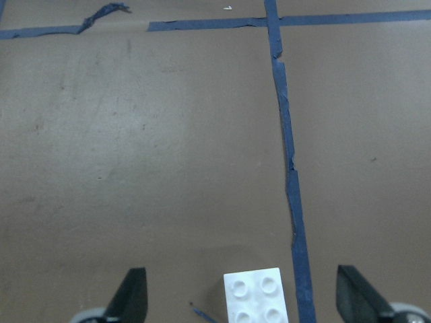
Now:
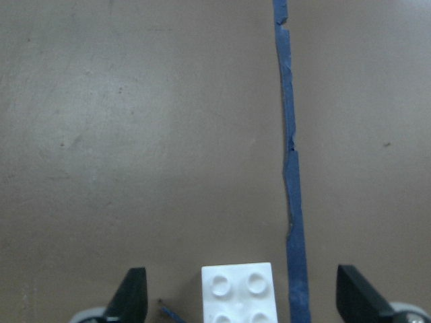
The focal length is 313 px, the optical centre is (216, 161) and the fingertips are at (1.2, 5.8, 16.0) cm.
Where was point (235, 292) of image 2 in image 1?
[252, 293]
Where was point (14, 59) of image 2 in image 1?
[52, 106]
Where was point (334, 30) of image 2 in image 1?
[323, 60]
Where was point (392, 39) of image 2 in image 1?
[375, 63]
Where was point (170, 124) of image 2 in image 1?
[187, 154]
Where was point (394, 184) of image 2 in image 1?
[382, 193]
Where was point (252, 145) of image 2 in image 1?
[258, 167]
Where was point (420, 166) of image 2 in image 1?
[403, 176]
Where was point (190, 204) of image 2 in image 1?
[210, 221]
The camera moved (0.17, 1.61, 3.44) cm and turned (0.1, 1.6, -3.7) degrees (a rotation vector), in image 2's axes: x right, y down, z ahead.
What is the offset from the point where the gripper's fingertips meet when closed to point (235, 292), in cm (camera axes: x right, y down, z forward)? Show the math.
In image 1: (252, 293)
Lens distortion: small
With the camera's turn undone = (252, 293) rotated by (-0.1, -1.6, 3.7) degrees = (235, 295)
Disparity in y = 295 − 292 = 3 px, too small to triangulate
Depth ≈ 13.7 cm
Right of the camera = (x − centre x) × depth ÷ focal length = (235 − 216) × 13.7 ÷ 313 = 0.8 cm
Down from the camera = (y − centre y) × depth ÷ focal length = (292 − 161) × 13.7 ÷ 313 = 5.7 cm
Offset = (right, down, depth) − fingertips = (0.8, 5.7, 13.7) − (1.2, 5.8, 16.0) = (-0.4, -0.1, -2.3) cm
Between the fingers? yes
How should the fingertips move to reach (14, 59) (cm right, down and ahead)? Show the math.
In image 1: (52, 106)
Lens distortion: small
With the camera's turn undone = (52, 106) rotated by (-0.1, -1.6, 3.7) degrees = (45, 95)
Disparity in y = 95 − 59 = 36 px
Pixels from centre = 95 − 161 = -66 px
Depth = (focal length × move down − pixels from centre × move ahead) ÷ disparity = (313 × 1.61 − (-66) × 3.44) ÷ 36 = (503.93 − (-227.04)) ÷ 36 = 730.97 ÷ 36 = 20.3 cm
Right of the camera = (x − centre x) × depth ÷ focal length = (14 − 216) × 20.3 ÷ 313 = -13.1 cm
Down from the camera = (y − centre y) × depth ÷ focal length = (59 − 161) × 20.3 ÷ 313 = -6.6 cm
Offset = (right, down, depth) − fingertips = (-13.1, -6.6, 20.3) − (1.2, 5.8, 16.0) = (-14.3, -12.4, 4.3) cm
Between the fingers? no
